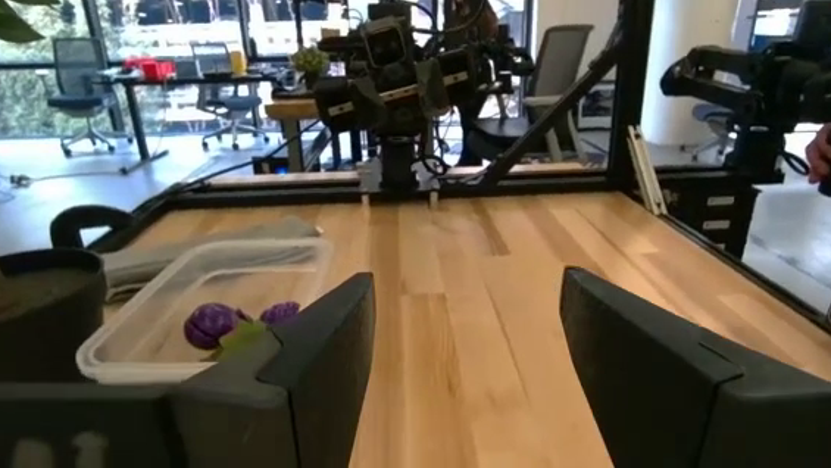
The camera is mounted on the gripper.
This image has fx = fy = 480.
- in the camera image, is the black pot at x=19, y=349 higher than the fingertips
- No.
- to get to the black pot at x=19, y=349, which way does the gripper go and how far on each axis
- You'd move 25.2 cm left, 12.1 cm down and 14.0 cm forward.
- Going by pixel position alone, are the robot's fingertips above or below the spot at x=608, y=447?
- The robot's fingertips appear above the spot at x=608, y=447 in the camera image.
